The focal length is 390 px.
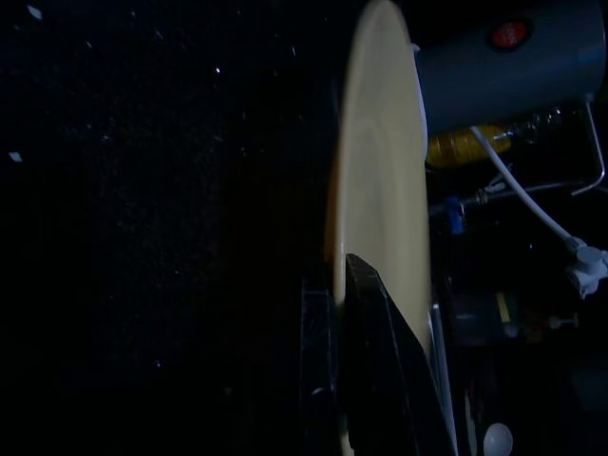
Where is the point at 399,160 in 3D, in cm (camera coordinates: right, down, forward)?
(5.0, -3.5, 21.2)

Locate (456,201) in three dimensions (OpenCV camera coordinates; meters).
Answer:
(0.261, -0.039, 0.683)

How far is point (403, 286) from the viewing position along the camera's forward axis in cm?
22.0

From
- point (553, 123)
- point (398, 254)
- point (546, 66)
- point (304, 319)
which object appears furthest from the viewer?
point (553, 123)

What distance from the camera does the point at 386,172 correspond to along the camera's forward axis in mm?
204

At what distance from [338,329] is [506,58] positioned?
47.8 centimetres

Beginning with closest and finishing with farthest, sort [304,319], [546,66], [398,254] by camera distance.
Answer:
[304,319] < [398,254] < [546,66]

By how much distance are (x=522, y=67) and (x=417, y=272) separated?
1.136 ft

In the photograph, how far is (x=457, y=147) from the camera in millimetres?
603

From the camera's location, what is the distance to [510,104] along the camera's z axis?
1.546 feet

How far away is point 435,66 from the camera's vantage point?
477mm

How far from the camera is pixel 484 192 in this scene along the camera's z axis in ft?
2.220

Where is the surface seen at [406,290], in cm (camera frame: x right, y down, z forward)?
(5.6, 3.8, 22.2)

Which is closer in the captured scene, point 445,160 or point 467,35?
point 467,35

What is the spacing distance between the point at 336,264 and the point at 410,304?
0.159 meters

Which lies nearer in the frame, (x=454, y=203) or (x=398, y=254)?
(x=398, y=254)

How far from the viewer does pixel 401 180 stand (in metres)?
0.217

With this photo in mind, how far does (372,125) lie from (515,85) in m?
0.361

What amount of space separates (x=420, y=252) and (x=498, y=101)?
13.00 inches

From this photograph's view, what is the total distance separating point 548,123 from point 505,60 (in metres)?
0.168

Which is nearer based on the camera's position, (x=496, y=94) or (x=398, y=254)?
(x=398, y=254)

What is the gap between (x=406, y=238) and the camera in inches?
8.84

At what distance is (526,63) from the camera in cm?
44.0
